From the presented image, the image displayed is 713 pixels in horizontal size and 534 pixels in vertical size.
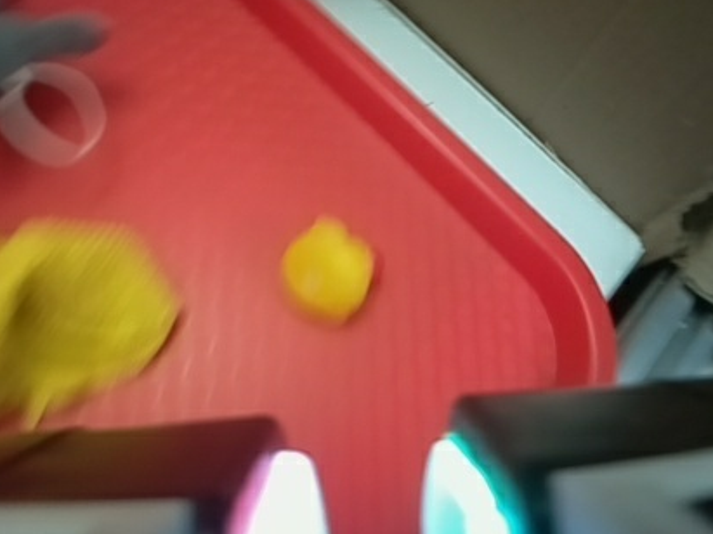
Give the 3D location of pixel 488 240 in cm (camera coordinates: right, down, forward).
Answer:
(5.3, -1.1, 22.9)

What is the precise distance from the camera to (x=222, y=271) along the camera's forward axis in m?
0.21

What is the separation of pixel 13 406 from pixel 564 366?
0.19m

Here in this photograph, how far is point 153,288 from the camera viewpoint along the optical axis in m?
0.18

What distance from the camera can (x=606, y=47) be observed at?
210mm

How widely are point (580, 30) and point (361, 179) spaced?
0.10 meters

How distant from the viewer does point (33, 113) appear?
20.9 centimetres

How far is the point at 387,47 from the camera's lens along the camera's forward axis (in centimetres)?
25.6

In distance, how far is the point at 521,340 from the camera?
0.22 metres

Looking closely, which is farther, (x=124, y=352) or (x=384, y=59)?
(x=384, y=59)

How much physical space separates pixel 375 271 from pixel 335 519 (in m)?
0.09

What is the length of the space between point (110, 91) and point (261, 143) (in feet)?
0.20

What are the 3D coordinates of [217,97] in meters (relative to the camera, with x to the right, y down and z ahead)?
(-0.055, -0.066, 0.225)

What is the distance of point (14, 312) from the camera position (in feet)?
0.51

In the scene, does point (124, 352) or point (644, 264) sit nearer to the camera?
point (124, 352)

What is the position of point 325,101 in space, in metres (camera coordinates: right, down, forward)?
(-0.013, -0.068, 0.234)

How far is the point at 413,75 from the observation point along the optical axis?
10.02 inches

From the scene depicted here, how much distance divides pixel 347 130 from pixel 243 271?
0.235 ft

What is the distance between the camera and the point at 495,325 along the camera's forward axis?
22.1cm

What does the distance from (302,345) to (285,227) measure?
45mm
